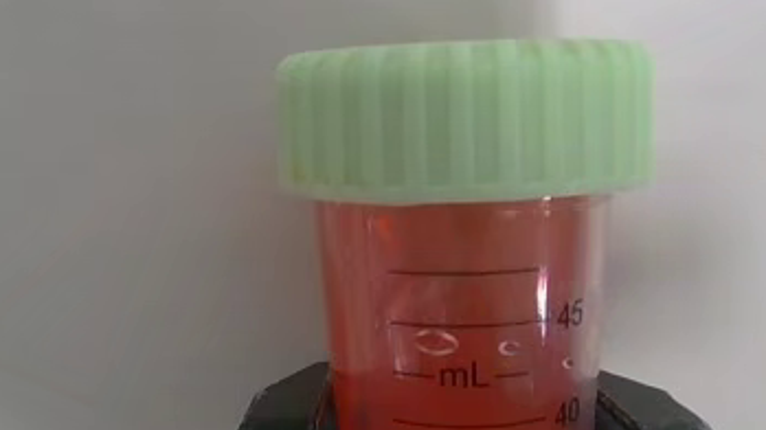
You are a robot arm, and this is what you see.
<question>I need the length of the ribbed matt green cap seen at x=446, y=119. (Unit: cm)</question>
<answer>It's 3.2 centimeters long.</answer>
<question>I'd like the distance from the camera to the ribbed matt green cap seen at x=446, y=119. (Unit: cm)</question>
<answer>About 7.0 centimeters.</answer>
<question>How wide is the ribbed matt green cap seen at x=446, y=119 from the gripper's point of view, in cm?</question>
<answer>1.3 centimeters</answer>
